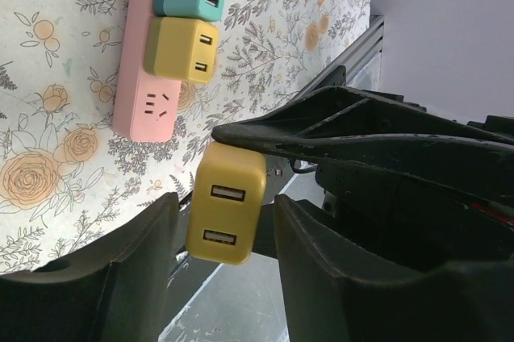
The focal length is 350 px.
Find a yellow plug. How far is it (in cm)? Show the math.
Position in the image: (232, 168)
Edge pixels: (192, 196), (259, 211)
Span in pixels = √((259 - 192)² + (211 - 196)²) = 69 px
Physical span ≈ 2.6 cm
Distance from the camera = focal length · physical span / span in pixels = 350 · 2.6 / 69 = 13.2 cm
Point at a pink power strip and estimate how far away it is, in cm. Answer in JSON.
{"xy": [147, 95], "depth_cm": 26.0}
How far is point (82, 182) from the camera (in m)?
0.266
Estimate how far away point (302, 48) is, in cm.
48.6
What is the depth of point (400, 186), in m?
0.168
